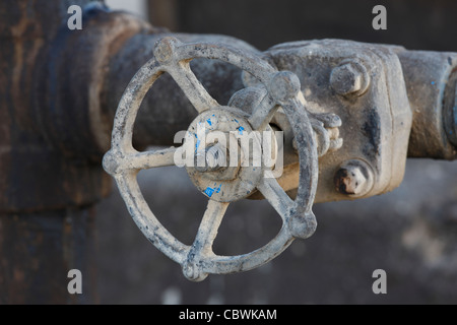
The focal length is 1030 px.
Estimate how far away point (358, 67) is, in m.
0.887
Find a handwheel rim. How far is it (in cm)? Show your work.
Location: (142, 205)
Opposite edges: (148, 61), (260, 264)
Apparent span = sqrt((260 - 148)^2 + (264 - 61)^2) = 232 px
Real span: about 19.3 cm
Depth = focal length * real span / apparent span = 1030 * 19.3 / 232 = 85.7 cm
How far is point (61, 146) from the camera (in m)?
1.077
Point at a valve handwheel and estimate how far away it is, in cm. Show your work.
Location: (238, 179)
Opposite edges: (169, 37), (254, 266)
Apparent span = sqrt((254 - 169)^2 + (266 - 37)^2) = 244 px
Real span: about 20.1 cm
Depth = focal length * real span / apparent span = 1030 * 20.1 / 244 = 84.8 cm
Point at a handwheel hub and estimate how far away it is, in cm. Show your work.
Location: (224, 154)
Opposite edges: (215, 108), (234, 200)
Apparent span = sqrt((234 - 215)^2 + (200 - 108)^2) = 94 px
Real span: about 7.7 cm
Depth = focal length * real span / apparent span = 1030 * 7.7 / 94 = 84.4 cm
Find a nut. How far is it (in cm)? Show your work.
Location: (354, 179)
Opposite edges: (335, 185), (373, 173)
Apparent span = sqrt((373 - 335)^2 + (185 - 173)^2) = 40 px
Real span: about 3.4 cm
Depth = focal length * real span / apparent span = 1030 * 3.4 / 40 = 87.5 cm
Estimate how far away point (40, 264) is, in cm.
111.6
